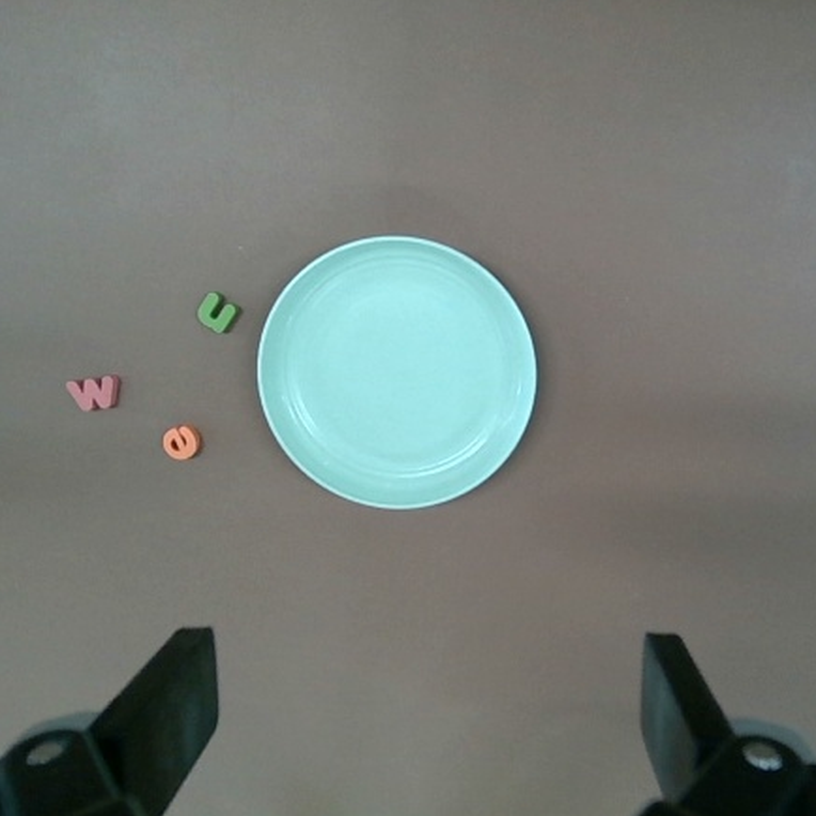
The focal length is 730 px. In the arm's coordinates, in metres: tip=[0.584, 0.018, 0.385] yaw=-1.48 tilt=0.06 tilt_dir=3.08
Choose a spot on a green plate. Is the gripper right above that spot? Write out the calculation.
Green plate: pixel (399, 373)
Where the gripper would land: (469, 374)
Error right in the image ~ -0.051 m
Error up in the image ~ 0.001 m
Image right, in the arm's axes = (cos(yaw), sin(yaw)) = (cos(-1.48), sin(-1.48)) = (0.091, -0.996)
Image up, in the arm's axes = (-sin(yaw), cos(yaw)) = (0.996, 0.091)
Move = error right * image right + error up * image up = -0.051 * (0.091, -0.996) + 0.001 * (0.996, 0.091) = (-0.004, 0.051) m
Target = tip + move = (0.584, 0.018) + (-0.004, 0.051) = (0.580, 0.069) m
Distance to move = sqrt((-0.004)**2 + 0.051**2) = 0.051 m
Lined up (within 0.02 m)? 0.051 >= 0.02, so no
